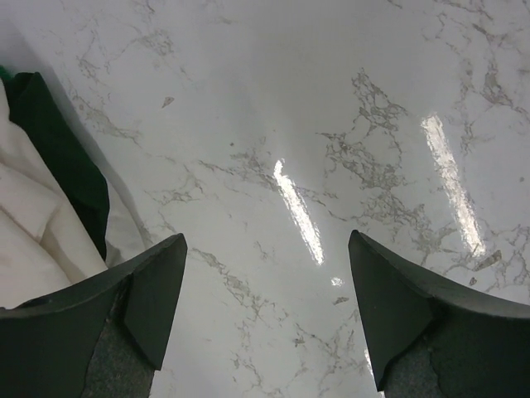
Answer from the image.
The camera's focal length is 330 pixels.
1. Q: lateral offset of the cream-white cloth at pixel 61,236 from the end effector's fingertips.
15.8 centimetres to the left
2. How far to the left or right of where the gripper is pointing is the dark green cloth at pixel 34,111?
17.7 centimetres to the left
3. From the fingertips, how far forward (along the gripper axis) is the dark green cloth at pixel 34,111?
about 12.7 centimetres
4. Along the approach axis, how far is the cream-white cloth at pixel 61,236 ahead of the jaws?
about 5.6 centimetres
